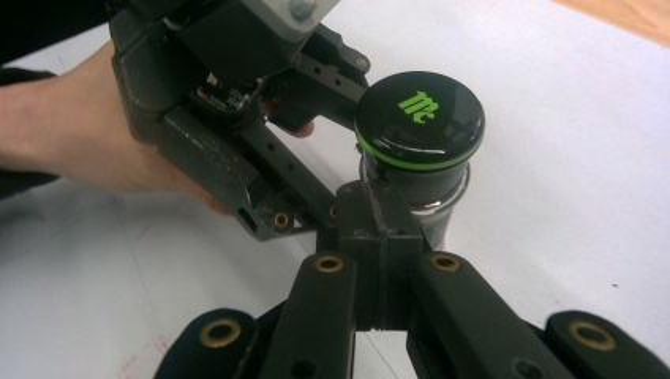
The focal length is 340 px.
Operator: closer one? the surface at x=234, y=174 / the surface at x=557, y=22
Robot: the surface at x=234, y=174
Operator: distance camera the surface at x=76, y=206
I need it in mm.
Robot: ~245 millimeters
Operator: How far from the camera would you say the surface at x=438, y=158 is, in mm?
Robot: ~100 millimeters
